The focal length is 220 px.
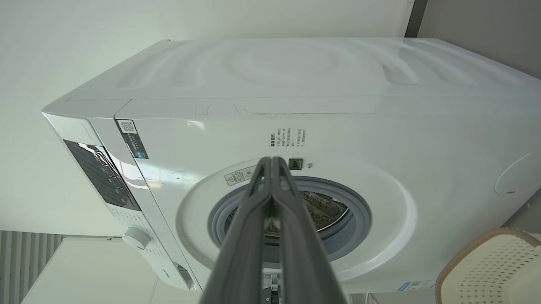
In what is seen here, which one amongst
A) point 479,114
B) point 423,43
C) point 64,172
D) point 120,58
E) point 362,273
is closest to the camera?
point 479,114

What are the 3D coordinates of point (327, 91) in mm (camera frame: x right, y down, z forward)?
(87, -93, 333)

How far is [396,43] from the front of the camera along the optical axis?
0.62 m

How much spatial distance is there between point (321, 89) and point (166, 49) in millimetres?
450

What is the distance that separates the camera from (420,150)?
310 millimetres

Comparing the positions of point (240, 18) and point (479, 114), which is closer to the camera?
point (479, 114)

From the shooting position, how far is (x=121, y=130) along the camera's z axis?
0.29 m

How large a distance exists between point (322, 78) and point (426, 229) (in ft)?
1.20

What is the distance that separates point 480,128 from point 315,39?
19.89 inches

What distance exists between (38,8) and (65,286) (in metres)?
1.50

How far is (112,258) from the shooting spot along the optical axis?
138.9cm

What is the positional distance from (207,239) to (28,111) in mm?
1154

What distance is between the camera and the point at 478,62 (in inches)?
18.70

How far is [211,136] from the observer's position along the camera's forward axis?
0.29 meters

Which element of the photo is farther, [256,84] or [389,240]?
[389,240]

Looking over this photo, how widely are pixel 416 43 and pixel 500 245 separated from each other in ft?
1.76

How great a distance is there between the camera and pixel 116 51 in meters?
0.80

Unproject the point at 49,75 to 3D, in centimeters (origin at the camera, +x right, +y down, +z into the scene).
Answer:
(-91.1, -31.5, 84.9)

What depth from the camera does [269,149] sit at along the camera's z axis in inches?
12.11

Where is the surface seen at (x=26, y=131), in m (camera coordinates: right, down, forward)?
(-1.214, -0.102, 1.017)

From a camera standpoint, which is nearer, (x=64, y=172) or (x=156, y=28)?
(x=156, y=28)

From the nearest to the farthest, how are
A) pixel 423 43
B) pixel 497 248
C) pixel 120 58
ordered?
1. pixel 497 248
2. pixel 423 43
3. pixel 120 58

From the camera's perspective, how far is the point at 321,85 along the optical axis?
0.35 m
